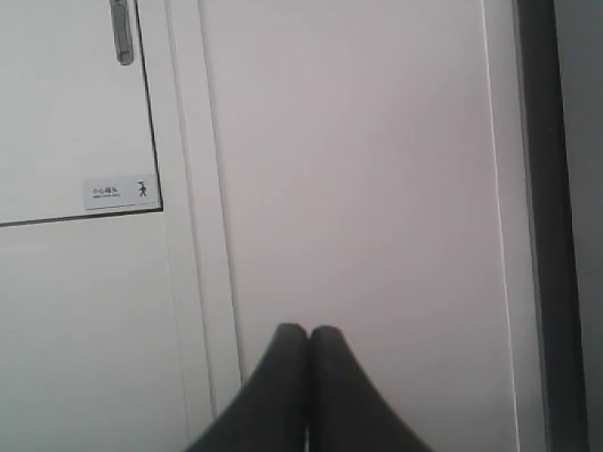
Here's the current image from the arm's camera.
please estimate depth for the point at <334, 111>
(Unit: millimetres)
I'd say 1137 mm.

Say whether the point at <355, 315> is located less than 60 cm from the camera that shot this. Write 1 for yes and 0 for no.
0

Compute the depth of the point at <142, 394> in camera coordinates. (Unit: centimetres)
About 120.3 cm from the camera.

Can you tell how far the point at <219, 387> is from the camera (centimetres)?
The depth is 118.8 cm.

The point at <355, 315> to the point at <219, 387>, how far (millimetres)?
Roughly 324 mm in a straight line.

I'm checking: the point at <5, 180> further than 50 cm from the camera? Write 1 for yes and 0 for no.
1

